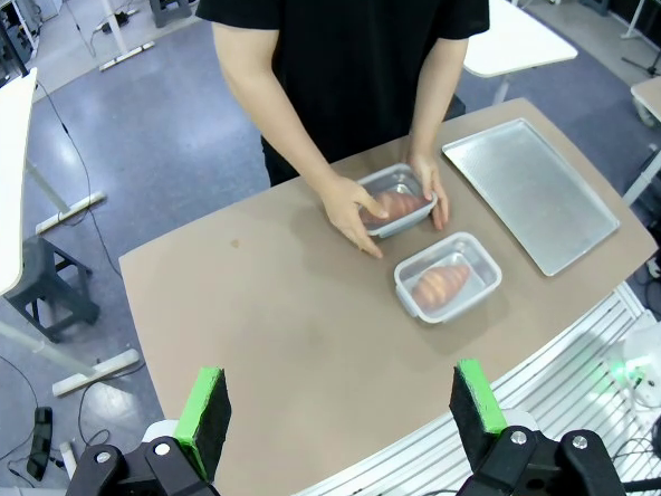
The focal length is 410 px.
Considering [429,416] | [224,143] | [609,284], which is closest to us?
[429,416]

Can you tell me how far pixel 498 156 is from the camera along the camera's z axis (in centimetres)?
95.5

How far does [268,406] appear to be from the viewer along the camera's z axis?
66.8cm

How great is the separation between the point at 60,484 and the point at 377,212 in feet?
6.101

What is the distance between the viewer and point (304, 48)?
2.256 feet

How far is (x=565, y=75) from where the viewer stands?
261.6 cm

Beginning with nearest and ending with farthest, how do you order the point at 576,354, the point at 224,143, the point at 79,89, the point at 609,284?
the point at 609,284
the point at 576,354
the point at 224,143
the point at 79,89

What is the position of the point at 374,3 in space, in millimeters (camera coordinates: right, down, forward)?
(75, -432, 625)

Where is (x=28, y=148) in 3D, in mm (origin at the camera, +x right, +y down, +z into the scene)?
(-2235, -757, 2347)

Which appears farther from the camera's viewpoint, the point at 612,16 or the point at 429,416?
the point at 612,16

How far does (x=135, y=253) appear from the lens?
83.3 cm

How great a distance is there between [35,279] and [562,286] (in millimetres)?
1797

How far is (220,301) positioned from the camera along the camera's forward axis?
2.524 ft

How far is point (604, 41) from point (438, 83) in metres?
3.763

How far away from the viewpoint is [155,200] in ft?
6.719

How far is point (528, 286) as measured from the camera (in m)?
0.774

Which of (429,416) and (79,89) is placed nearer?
(429,416)

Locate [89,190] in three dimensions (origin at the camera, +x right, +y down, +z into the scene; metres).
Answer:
(-1.432, -0.351, 2.108)

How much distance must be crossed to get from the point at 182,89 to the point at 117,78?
2.267 feet

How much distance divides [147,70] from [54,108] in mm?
775

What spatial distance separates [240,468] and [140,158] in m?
2.092

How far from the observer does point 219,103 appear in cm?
242.1

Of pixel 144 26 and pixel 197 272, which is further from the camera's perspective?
pixel 144 26
